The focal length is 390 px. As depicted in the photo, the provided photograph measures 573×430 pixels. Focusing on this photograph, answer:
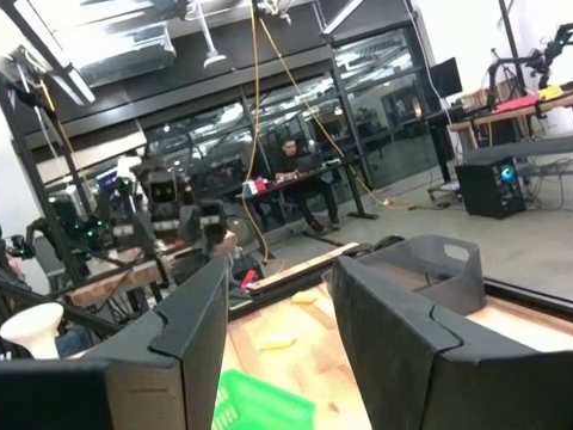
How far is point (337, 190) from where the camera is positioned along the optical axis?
4.91m

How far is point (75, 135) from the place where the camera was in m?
4.16

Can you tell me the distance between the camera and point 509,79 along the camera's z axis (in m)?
3.50

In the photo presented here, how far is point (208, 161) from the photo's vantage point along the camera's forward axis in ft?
14.78

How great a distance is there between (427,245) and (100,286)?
1.45 metres

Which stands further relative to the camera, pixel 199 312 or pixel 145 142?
pixel 145 142

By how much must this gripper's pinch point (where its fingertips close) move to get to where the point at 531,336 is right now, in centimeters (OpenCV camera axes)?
(26.7, 11.5, 33.9)

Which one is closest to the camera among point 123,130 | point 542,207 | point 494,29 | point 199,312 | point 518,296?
point 199,312

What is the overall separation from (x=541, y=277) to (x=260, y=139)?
10.470 ft

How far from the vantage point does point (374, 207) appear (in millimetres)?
4878

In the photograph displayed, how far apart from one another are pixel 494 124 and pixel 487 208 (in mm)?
781

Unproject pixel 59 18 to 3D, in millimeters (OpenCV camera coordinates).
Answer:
(-1757, -1521, 2801)

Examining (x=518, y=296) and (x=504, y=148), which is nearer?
(x=518, y=296)

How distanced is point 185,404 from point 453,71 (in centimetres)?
402.6

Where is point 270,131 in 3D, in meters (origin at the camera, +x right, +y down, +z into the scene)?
(-0.204, -0.994, 4.637)

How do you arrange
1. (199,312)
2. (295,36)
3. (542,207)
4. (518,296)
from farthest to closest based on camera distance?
(295,36) > (542,207) > (518,296) > (199,312)

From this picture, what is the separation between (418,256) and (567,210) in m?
2.96

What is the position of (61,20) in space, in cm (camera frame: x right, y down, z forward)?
(-177.0, -153.0, 285.5)

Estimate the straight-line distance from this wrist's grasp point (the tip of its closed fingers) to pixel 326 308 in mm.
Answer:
597

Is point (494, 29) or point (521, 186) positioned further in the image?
point (494, 29)

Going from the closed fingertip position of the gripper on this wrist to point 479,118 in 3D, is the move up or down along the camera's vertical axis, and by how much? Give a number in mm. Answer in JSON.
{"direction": "up", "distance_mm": 806}

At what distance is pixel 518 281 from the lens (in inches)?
87.20

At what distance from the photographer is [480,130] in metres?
3.61

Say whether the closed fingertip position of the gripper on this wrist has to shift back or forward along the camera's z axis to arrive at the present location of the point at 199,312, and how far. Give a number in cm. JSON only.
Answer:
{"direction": "back", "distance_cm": 3.8}

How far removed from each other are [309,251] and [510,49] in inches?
105.87

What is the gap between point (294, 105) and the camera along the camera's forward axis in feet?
15.43

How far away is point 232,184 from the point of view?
4570 millimetres
